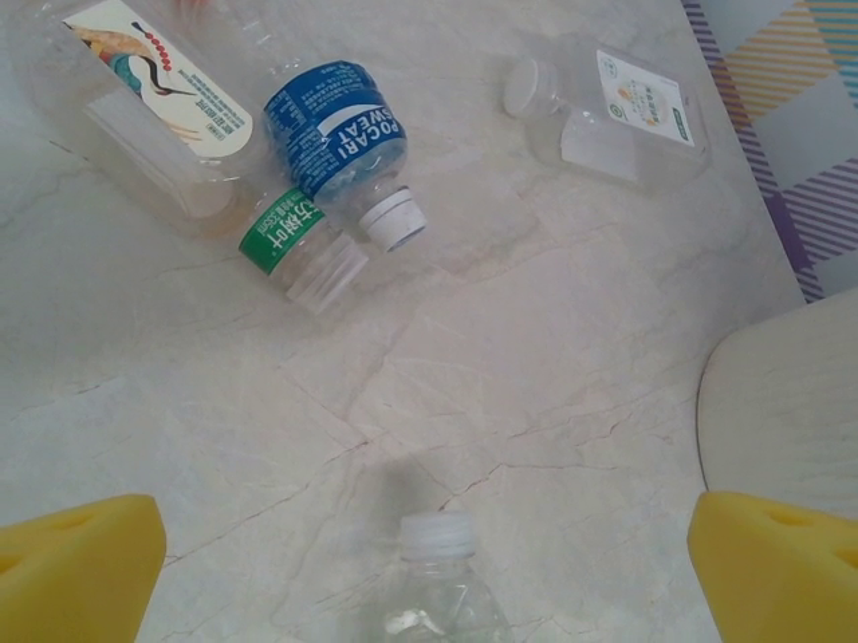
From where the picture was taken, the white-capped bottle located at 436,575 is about 26 cm away.
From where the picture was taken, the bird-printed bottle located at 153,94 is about 21 cm away.
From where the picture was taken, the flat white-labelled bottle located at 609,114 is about 36 cm away.
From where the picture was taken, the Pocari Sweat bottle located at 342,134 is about 25 cm away.
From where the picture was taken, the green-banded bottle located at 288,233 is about 23 cm away.
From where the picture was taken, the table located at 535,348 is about 34 cm away.
